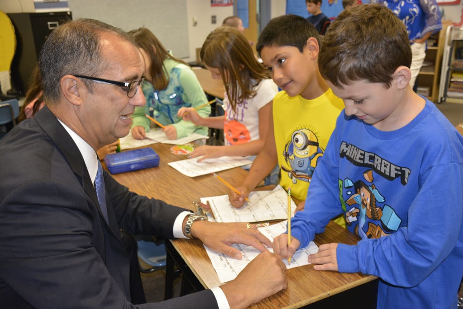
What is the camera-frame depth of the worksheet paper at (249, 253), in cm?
118.8
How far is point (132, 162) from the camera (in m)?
1.989
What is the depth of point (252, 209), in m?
1.509
